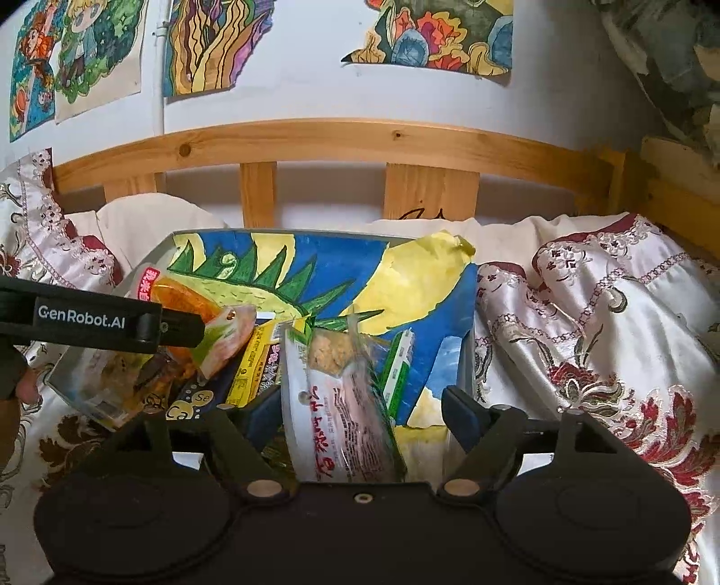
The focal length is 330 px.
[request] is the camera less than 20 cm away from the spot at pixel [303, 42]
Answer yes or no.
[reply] No.
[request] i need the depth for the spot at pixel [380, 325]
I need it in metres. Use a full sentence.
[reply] The spot at pixel [380, 325] appears at a camera distance of 0.284 m.
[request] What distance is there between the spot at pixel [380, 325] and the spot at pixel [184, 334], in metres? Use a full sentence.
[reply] The spot at pixel [380, 325] and the spot at pixel [184, 334] sit about 0.166 m from each other.
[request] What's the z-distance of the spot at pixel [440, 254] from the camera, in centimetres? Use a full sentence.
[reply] The camera is separated from the spot at pixel [440, 254] by 30.9 cm.
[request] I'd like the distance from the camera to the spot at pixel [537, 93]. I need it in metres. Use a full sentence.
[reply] In camera coordinates, the spot at pixel [537, 93] has a depth of 0.367 m.
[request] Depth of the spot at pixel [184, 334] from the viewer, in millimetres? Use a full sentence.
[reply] The distance from the camera to the spot at pixel [184, 334] is 159 mm.
